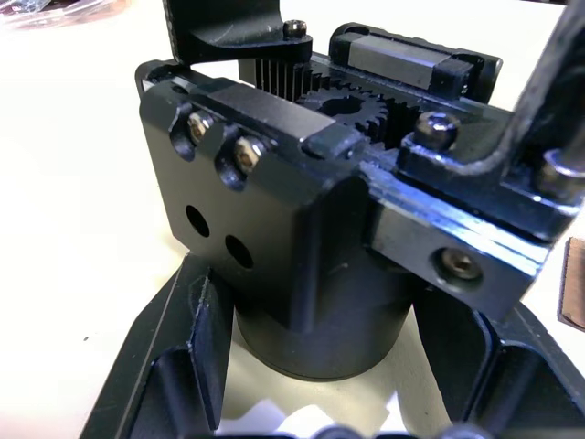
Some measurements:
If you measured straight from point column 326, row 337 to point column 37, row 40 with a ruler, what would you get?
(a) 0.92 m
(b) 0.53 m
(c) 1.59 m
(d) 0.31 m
d
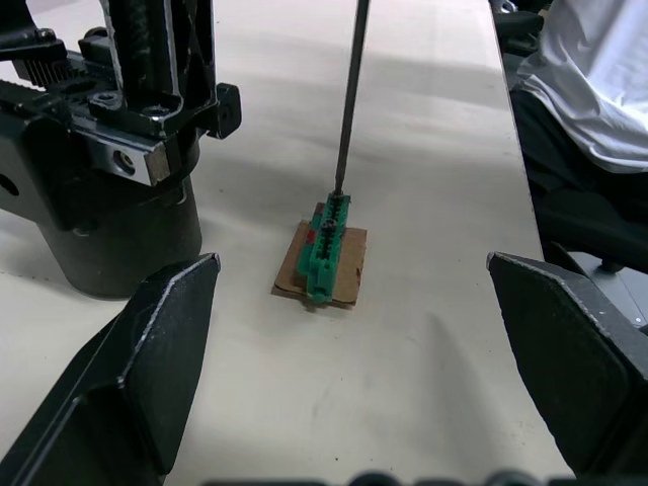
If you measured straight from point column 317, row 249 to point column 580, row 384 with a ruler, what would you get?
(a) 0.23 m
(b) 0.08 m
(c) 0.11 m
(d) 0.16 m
b
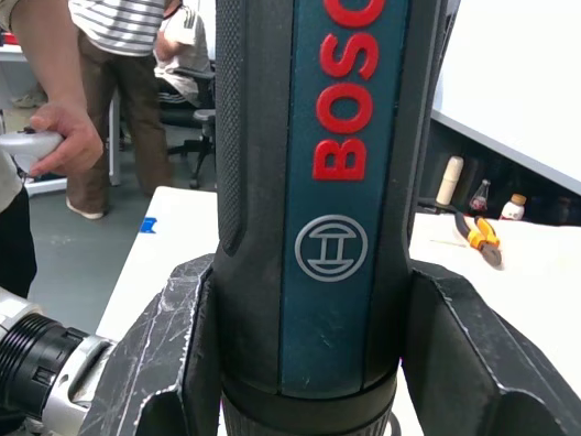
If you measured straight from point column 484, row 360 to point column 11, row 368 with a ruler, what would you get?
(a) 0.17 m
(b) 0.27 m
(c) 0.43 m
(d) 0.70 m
b
